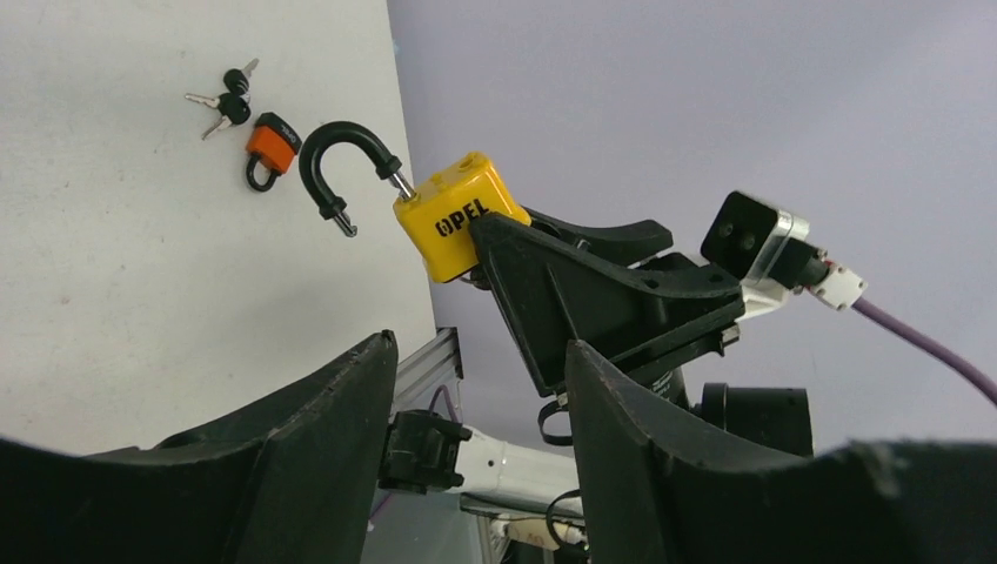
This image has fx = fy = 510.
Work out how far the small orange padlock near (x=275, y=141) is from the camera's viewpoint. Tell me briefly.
48.1 centimetres.
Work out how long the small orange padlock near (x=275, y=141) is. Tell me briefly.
Roughly 6.9 centimetres.
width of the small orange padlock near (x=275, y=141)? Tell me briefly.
Probably around 4.2 centimetres.
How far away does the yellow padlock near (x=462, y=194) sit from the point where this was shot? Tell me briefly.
About 19.6 centimetres from the camera.
